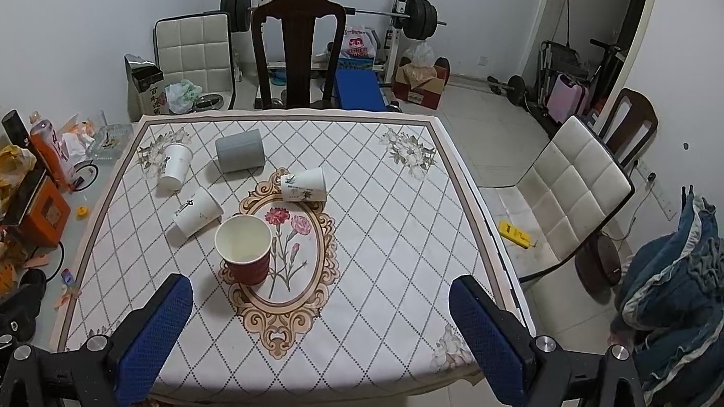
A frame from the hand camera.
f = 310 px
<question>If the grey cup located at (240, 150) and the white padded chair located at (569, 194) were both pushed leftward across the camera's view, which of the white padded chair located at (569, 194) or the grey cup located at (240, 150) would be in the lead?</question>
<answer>the grey cup</answer>
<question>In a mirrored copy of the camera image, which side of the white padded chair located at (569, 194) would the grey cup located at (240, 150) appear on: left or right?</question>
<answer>right</answer>
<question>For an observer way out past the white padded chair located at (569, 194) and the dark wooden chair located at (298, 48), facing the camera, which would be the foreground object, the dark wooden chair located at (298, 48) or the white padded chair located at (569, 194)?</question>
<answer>the dark wooden chair</answer>
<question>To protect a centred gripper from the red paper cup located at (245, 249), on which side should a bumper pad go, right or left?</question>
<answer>left</answer>
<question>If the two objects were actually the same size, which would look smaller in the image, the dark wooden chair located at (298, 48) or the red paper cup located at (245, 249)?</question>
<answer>the dark wooden chair</answer>
